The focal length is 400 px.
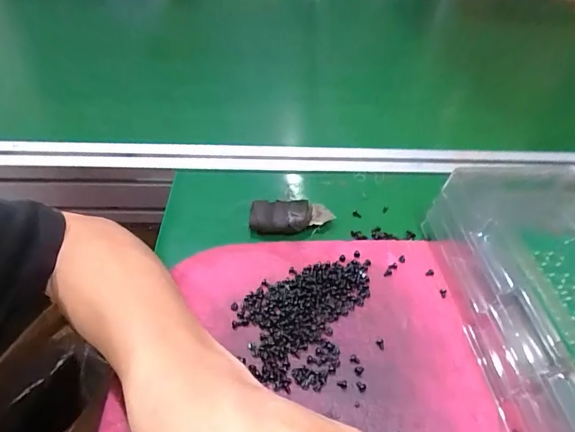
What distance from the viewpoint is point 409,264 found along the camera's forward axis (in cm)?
32.2

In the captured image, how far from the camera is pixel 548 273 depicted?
27.3 cm

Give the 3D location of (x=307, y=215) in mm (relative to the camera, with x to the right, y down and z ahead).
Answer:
(17, 0, 344)

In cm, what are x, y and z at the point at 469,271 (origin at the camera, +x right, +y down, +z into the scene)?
(13.7, 4.2, 30.3)

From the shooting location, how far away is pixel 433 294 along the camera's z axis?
0.305m

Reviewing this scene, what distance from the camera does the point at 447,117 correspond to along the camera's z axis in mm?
1207

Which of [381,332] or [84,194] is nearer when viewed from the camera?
[381,332]

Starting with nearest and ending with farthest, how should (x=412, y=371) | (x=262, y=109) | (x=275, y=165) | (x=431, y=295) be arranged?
1. (x=412, y=371)
2. (x=431, y=295)
3. (x=275, y=165)
4. (x=262, y=109)

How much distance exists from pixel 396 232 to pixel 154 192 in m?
0.258

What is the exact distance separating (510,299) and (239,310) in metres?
0.180

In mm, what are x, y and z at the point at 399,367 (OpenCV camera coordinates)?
(73, 99, 262)

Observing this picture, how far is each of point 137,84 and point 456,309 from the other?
1166 millimetres

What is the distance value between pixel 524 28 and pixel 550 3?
77 mm

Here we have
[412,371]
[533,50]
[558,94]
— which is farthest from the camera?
[558,94]

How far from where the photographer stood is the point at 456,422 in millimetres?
242

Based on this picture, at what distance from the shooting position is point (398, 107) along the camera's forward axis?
1096mm

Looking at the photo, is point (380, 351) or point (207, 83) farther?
point (207, 83)

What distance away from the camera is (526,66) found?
1.045 m

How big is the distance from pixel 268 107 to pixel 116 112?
0.798 metres

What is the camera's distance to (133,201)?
0.446 meters

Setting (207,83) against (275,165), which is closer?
(275,165)

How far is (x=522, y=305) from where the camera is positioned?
253 mm

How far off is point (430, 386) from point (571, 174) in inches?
8.32
